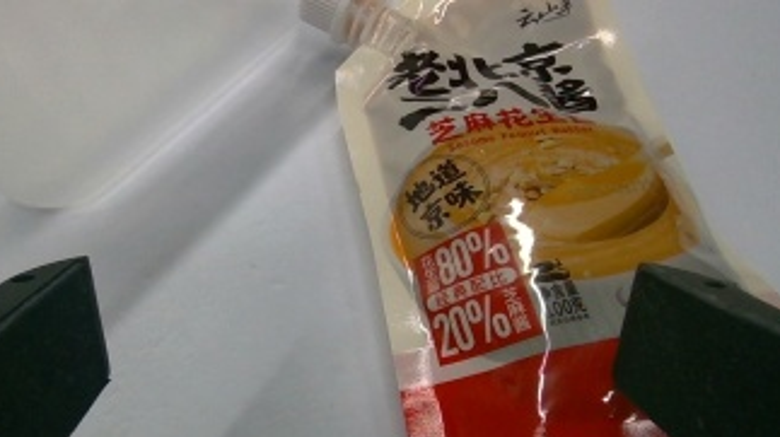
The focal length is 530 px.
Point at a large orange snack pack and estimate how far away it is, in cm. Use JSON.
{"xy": [525, 189], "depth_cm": 12.9}
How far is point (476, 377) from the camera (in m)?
0.114
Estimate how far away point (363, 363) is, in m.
0.134
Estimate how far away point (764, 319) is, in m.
0.064
